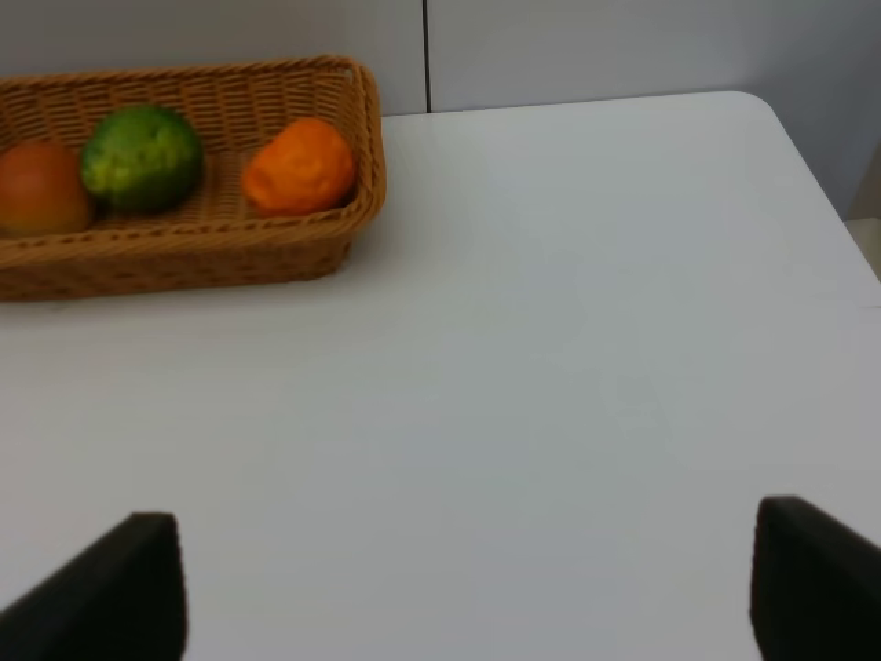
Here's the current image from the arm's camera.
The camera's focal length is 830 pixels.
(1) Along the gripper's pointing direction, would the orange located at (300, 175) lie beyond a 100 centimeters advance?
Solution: no
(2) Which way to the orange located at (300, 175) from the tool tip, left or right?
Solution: left
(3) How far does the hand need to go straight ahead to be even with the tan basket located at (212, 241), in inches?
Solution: 15 inches
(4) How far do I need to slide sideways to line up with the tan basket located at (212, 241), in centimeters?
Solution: left by 13 centimeters
